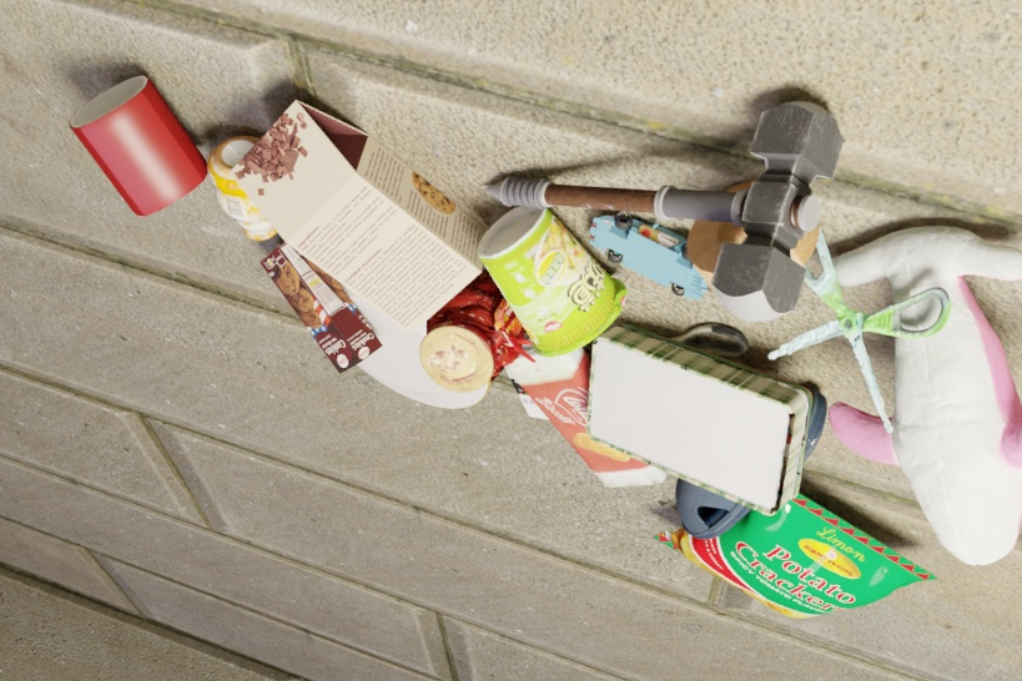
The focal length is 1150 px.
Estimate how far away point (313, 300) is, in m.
1.148
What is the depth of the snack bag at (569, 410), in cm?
114.7
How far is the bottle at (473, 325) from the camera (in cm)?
105.7
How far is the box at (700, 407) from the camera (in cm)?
102.6
